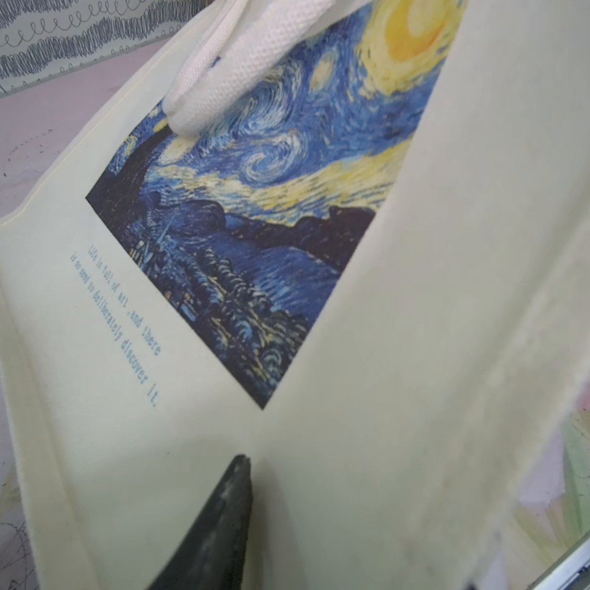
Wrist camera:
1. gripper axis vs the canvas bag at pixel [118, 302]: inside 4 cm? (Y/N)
N
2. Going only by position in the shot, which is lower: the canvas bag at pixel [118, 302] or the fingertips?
the fingertips
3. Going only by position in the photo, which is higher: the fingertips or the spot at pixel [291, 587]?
the fingertips
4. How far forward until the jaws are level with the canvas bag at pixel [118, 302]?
7.3 cm
